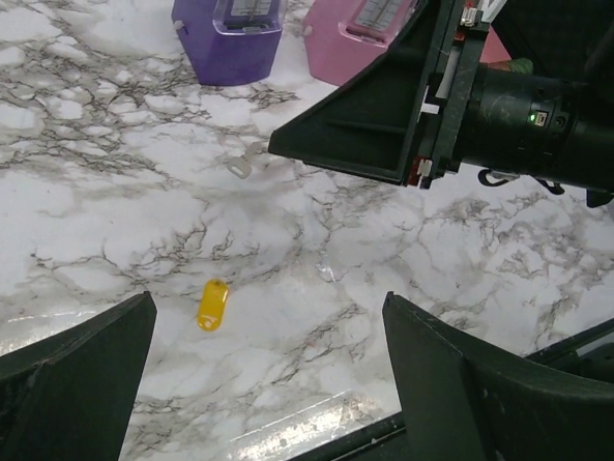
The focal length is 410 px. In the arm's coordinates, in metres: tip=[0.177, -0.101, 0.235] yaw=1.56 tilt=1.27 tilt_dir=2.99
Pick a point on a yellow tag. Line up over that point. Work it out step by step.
Yellow tag: pixel (212, 305)
Spot straight below the gripper: (176, 363)
Error right in the picture ≈ 0.028 m
Error up in the picture ≈ 0.053 m
Picture right, in the arm's axes = (cos(yaw), sin(yaw)) = (cos(1.56), sin(1.56)) = (0.011, 1.000)
Picture up, in the arm's axes = (-sin(yaw), cos(yaw)) = (-1.000, 0.011)
Move = error right × picture right + error up × picture up = 0.028 × (0.011, 1.000) + 0.053 × (-1.000, 0.011) = (-0.053, 0.029) m
New position = tip + move = (0.177, -0.101) + (-0.053, 0.029) = (0.124, -0.072) m
Length of the move = √((-0.053)² + 0.029²) = 0.060 m
Already lined up (within 0.02 m)? 0.060 ≥ 0.02, so no
